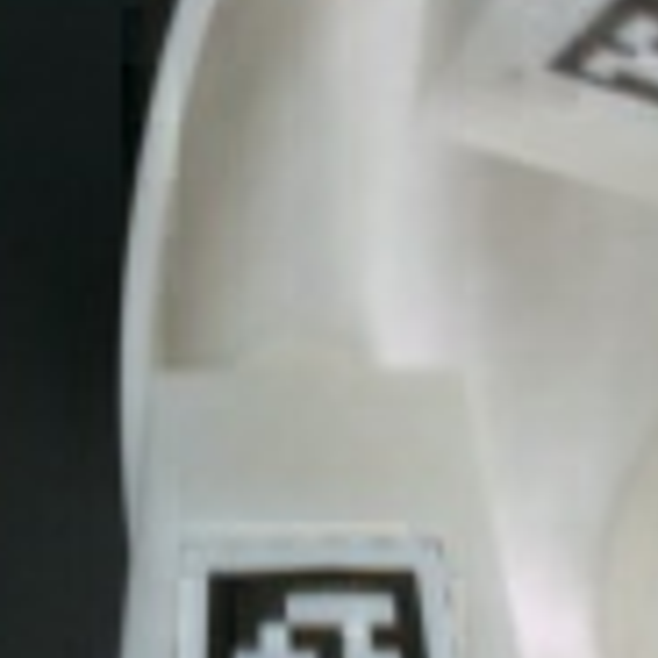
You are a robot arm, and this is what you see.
Of pixel (447, 497) and pixel (39, 354), the more remote from the camera is pixel (39, 354).
Pixel (554, 275) appears at a camera distance of 15cm.
Looking through the camera, pixel (640, 561) is about 15cm away.
The real-world distance between pixel (447, 497) and pixel (89, 339) is approximately 6cm.
